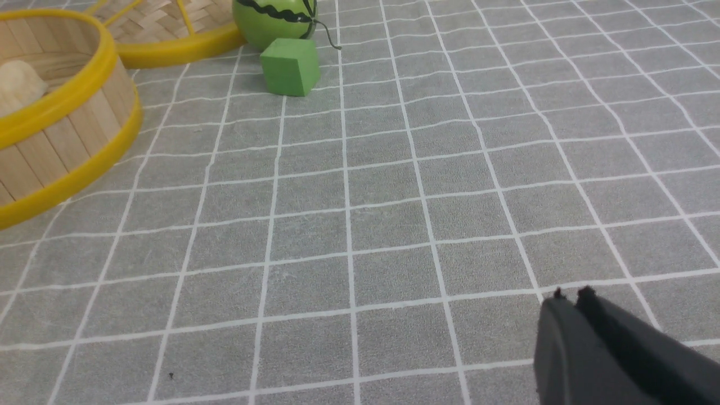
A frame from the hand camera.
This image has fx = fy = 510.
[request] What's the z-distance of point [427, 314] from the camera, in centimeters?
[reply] About 27 cm.
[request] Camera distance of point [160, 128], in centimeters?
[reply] About 41 cm.
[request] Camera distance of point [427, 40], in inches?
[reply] About 19 in.
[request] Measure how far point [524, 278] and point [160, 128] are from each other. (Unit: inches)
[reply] About 12 in.
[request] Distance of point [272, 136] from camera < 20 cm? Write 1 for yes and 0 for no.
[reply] 0
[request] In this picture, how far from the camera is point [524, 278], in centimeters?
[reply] About 28 cm.
